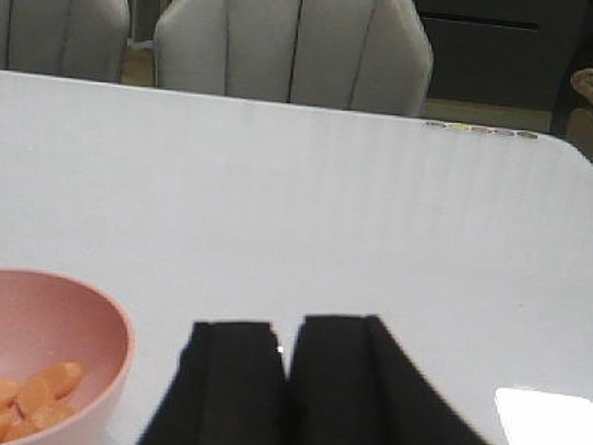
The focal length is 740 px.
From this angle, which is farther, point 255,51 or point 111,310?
point 255,51

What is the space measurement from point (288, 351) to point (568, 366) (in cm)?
18.2

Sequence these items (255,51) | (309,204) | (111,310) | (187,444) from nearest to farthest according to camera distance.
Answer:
1. (187,444)
2. (111,310)
3. (309,204)
4. (255,51)

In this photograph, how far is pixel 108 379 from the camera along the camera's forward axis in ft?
1.231

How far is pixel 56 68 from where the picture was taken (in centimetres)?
134.1

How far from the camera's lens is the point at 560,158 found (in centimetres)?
85.0

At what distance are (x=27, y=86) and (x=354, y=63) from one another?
24.94 inches

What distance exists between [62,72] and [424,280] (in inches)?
39.09

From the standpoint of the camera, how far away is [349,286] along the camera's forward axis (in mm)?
535

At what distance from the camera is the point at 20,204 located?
581mm

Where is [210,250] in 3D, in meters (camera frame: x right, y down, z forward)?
(-0.065, 0.021, 0.555)

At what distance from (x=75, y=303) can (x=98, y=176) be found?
27.2 cm

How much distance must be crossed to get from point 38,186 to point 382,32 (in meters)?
0.803

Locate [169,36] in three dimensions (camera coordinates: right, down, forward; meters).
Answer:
(-0.213, -0.313, 1.220)

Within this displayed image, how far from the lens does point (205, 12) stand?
1.260m

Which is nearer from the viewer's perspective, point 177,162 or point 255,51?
point 177,162

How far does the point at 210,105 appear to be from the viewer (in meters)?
0.868

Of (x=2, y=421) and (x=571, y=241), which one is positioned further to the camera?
(x=571, y=241)

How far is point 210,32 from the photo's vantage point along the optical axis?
4.176 feet

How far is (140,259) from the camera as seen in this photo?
530 mm

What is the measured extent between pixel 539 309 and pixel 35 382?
0.348 metres

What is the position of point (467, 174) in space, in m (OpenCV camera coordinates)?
(0.177, -0.050, 0.769)

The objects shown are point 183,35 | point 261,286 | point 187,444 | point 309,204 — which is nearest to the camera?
point 187,444
